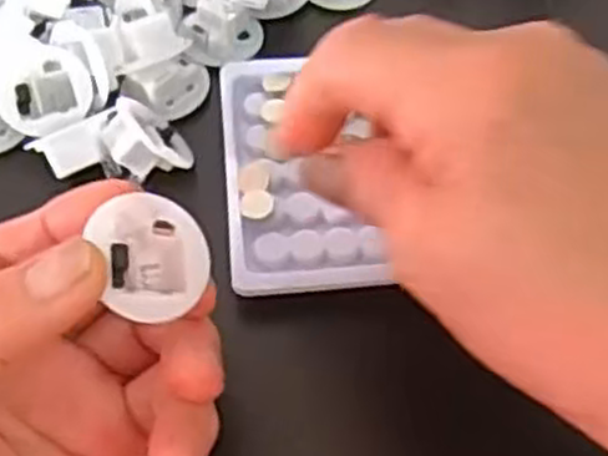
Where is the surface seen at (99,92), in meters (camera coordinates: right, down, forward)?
(-0.073, -0.048, 0.344)

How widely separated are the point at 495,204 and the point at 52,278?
10.2 cm

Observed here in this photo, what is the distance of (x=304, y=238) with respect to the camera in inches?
12.53

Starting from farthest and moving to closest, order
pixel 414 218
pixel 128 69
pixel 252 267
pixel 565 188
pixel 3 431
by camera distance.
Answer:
pixel 128 69 > pixel 252 267 > pixel 3 431 > pixel 414 218 > pixel 565 188

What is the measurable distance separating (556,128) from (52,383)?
0.152m

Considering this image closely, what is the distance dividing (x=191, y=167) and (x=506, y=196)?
16.2cm

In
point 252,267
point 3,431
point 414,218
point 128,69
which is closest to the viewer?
point 414,218

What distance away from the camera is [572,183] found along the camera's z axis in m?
0.196

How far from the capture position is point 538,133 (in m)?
0.197

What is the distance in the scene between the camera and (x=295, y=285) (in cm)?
31.2

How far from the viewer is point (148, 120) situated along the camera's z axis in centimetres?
33.9

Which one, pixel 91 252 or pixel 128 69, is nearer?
pixel 91 252

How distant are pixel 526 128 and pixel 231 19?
18.7 cm

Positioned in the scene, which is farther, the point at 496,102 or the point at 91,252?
the point at 91,252

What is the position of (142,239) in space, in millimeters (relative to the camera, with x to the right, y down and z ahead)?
(-41, 3, 246)

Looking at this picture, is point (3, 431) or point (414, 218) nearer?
point (414, 218)

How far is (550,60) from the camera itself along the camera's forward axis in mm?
209

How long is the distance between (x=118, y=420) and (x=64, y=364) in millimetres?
21

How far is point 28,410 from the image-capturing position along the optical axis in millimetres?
264

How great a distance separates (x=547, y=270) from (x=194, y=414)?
3.85 inches

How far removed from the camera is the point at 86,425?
0.263 metres

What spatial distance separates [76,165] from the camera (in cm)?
32.8

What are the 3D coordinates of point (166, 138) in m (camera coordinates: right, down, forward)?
(-0.049, -0.032, 0.340)
